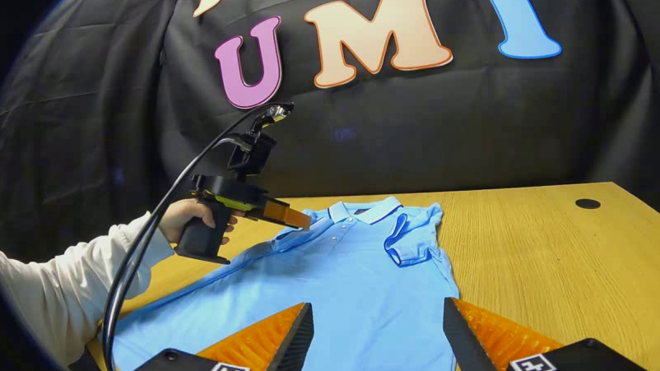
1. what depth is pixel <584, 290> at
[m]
0.158 meters
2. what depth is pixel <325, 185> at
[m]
0.757 meters
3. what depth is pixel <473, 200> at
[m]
0.496 meters
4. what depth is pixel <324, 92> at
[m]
0.658 meters
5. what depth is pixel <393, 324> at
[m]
0.225 meters
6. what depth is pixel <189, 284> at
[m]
0.347 meters
